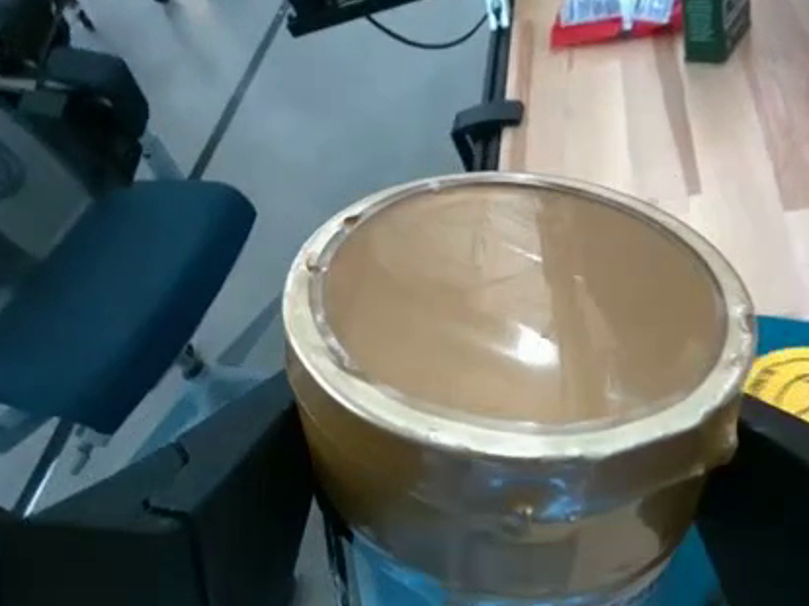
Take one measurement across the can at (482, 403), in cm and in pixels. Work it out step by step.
True size ≈ 5.1 cm
Edge pixels: (298, 403), (739, 403)
Size in pixels = 739 − 298 = 441 px
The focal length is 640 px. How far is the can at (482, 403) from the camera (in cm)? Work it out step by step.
Distance = focal length × true size / size in pixels = 640 × 5.1 / 441 = 7.4 cm
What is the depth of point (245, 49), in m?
2.995
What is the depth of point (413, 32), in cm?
248.3
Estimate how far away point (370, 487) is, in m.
0.073
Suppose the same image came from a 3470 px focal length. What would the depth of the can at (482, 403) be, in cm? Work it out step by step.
Distance = focal length × true size / size in pixels = 3470 × 5.1 / 441 = 40.1 cm
